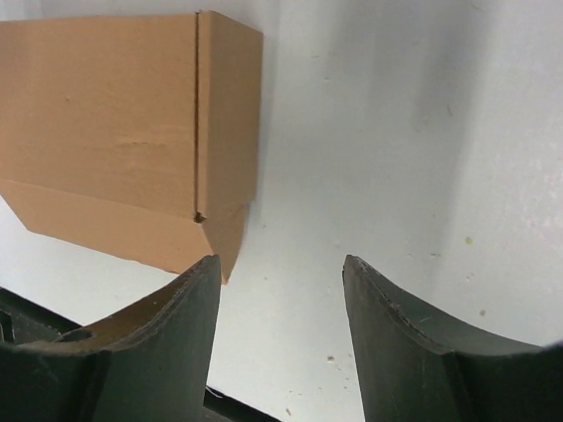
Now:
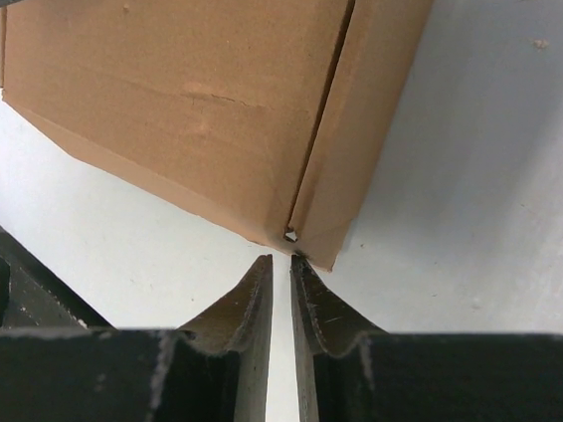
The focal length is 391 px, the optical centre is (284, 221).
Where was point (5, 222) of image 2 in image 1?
out of view
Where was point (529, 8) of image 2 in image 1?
[316, 62]
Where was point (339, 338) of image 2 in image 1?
on the gripper
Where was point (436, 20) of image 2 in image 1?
[270, 75]
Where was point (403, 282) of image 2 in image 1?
[294, 243]
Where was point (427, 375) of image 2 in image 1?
on the gripper
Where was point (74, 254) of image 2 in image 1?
[64, 289]
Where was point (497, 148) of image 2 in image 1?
[323, 146]
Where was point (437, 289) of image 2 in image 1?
[314, 242]
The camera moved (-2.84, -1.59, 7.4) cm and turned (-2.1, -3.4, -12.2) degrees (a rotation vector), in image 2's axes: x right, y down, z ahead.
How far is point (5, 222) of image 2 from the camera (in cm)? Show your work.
Match in image 1: out of view, so can't triangulate
Depth by eye ≈ 32.7 cm
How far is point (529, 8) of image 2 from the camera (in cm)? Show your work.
Match in image 1: (316, 62)
Lens distortion: small
Without the rotation = (316, 62) rotated by (2.1, 3.4, 12.2) degrees = (375, 57)
Disparity in x = 375 - 529 = -154 px
Pixels from centre = 375 - 284 = 91 px
Depth = (focal length × move right - pixels from centre × move ahead) / disparity = (391 × (-2.84) - 91 × 7.4) / (-154) = (-1110.44 - 673.4) / (-154) = -1783.84 / (-154) = 11.6 cm
